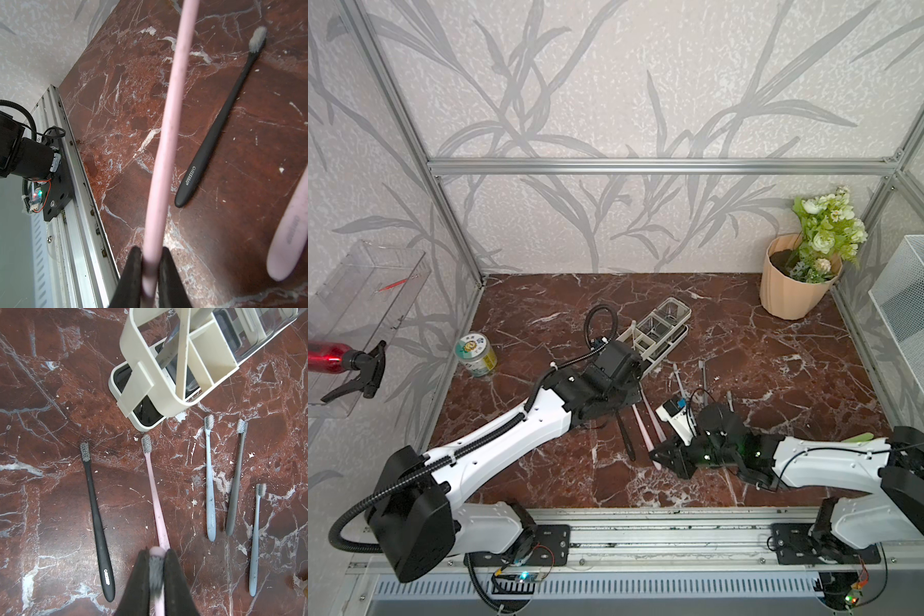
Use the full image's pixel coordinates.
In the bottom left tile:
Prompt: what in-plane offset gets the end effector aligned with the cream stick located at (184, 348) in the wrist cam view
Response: right 2.1 cm / up 10.1 cm

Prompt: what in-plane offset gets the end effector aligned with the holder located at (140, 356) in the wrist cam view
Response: left 1.2 cm / up 9.5 cm

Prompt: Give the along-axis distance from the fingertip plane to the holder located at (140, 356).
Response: 8.8 cm

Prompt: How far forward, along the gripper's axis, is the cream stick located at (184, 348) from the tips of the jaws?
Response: 9.4 cm

